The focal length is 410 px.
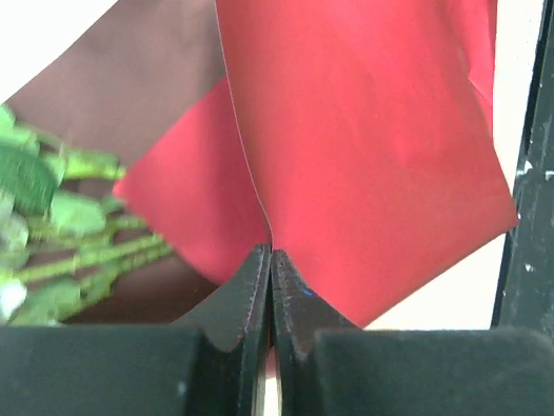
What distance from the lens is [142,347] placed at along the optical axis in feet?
0.108

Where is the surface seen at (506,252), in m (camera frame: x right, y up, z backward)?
(0.217, -0.042, -0.390)

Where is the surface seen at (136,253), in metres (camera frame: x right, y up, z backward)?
(-0.094, -0.030, -0.276)

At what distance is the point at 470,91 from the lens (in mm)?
313

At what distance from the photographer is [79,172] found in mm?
263

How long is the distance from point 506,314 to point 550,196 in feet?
0.400

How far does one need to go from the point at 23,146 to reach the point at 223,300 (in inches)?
8.28

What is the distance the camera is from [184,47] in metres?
0.301

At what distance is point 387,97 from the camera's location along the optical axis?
0.271 metres

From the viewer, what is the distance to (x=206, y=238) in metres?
0.263

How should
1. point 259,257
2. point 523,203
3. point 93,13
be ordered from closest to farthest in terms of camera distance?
point 259,257
point 93,13
point 523,203

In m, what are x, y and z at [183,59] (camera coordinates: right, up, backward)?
(-0.068, 0.109, -0.301)

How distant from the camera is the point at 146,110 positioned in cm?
29.7

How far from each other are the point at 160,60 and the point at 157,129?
0.163 ft

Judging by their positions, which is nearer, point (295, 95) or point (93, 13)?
point (295, 95)

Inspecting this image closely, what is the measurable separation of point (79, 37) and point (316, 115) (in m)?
0.176

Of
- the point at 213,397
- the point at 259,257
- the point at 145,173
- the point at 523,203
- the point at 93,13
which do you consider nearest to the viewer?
the point at 213,397

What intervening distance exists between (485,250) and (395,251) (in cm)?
15.3

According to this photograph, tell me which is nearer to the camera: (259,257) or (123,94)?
(259,257)

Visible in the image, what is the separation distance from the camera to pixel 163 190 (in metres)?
0.262

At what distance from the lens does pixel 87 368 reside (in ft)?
0.105

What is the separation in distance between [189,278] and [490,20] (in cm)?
29.5

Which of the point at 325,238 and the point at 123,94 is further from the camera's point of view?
the point at 123,94
